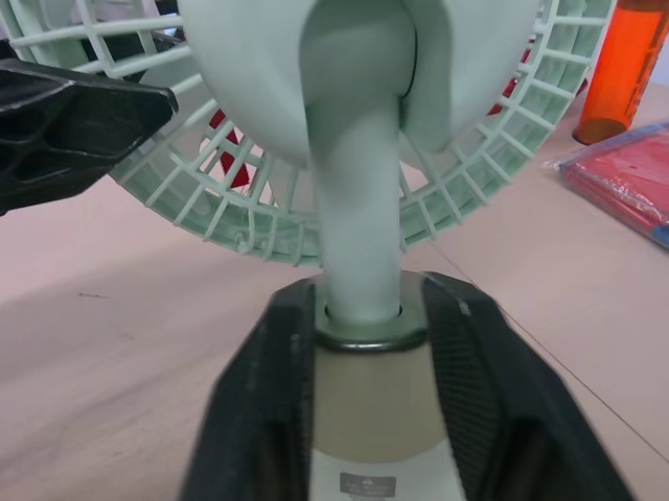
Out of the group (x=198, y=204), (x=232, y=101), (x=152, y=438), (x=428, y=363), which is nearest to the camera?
(x=232, y=101)

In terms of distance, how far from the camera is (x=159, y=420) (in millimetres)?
219

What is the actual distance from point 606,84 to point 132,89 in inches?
16.22

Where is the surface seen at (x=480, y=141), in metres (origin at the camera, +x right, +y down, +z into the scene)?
(0.041, -0.031, 0.116)

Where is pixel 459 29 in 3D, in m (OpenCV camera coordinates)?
(0.018, -0.032, 0.059)

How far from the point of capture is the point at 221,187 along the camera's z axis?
0.369ft

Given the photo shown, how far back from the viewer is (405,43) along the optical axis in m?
0.067

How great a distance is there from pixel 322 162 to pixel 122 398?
21.6 cm

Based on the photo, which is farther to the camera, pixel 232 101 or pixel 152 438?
pixel 152 438

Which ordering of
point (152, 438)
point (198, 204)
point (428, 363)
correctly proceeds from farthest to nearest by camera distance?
point (152, 438), point (198, 204), point (428, 363)

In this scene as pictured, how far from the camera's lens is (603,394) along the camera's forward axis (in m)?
0.205

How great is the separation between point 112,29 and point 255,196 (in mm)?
51

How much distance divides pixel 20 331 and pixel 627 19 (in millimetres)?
513

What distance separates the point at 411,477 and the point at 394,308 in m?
0.051

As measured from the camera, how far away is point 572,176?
0.339 metres

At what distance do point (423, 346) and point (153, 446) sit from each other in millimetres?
181

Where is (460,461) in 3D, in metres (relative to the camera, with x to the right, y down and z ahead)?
(0.022, 0.037, 0.071)

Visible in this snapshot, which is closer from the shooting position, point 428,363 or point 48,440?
point 428,363

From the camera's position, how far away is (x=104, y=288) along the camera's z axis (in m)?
0.305

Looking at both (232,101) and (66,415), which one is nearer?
(232,101)

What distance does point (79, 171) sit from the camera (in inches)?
3.81

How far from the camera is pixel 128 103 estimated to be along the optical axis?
9.4 centimetres

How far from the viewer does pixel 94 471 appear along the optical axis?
202 mm
